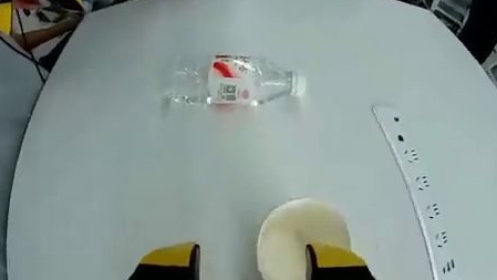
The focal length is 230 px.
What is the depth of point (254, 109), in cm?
30.2
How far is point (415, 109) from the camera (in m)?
0.32
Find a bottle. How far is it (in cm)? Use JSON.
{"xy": [236, 81], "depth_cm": 26.2}
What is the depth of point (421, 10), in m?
0.59
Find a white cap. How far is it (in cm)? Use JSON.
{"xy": [299, 81], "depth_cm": 27.6}
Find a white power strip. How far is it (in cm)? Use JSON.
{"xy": [425, 195], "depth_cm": 23.9}
